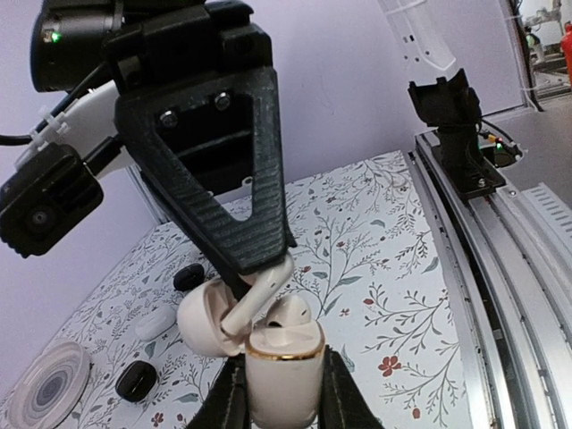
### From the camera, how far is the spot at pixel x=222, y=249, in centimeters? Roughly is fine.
About 9 cm from the camera.

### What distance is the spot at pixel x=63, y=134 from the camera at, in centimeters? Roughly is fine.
12 cm or so.

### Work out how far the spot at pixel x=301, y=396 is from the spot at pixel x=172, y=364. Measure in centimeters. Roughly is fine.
~30 cm

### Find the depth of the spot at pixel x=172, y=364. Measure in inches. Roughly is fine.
That's 12 in.

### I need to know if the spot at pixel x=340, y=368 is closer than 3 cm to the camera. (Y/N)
N

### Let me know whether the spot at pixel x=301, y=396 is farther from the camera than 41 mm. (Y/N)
Y

